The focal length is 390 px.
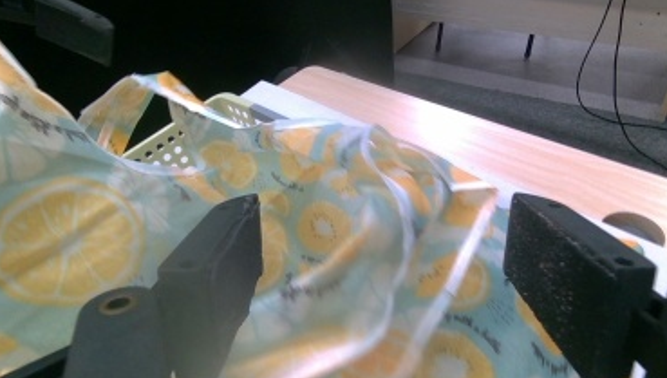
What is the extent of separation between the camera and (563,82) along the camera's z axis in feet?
5.054

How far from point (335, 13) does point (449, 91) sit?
717 millimetres

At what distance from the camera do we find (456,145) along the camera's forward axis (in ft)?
1.557

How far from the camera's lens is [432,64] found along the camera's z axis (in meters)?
1.863

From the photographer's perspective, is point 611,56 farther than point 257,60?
Yes

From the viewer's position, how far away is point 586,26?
4.175ft

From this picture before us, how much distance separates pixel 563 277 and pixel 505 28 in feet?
5.327

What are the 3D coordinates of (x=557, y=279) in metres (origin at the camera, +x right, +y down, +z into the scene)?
(0.046, 0.019, 0.078)

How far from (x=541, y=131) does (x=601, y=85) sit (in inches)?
13.20

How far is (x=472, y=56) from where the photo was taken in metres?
1.823

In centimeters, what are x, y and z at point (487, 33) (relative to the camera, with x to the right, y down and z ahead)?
(76.7, -77.5, 193.3)

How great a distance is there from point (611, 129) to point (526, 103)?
31.1 cm

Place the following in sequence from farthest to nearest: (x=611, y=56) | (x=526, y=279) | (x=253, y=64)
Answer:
(x=611, y=56)
(x=253, y=64)
(x=526, y=279)

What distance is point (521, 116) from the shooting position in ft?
4.792

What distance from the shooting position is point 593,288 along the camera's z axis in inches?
2.68

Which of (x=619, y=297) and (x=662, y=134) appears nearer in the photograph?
(x=619, y=297)

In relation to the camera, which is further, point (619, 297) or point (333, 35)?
point (333, 35)

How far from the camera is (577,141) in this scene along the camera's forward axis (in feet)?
4.260

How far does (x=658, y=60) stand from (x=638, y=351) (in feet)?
6.214

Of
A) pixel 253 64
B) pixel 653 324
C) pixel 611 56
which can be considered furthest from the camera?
pixel 611 56

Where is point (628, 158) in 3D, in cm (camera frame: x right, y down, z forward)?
(92.8, -9.7, 119.5)

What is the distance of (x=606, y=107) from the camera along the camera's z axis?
1367 millimetres

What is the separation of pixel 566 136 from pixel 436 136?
3.545ft
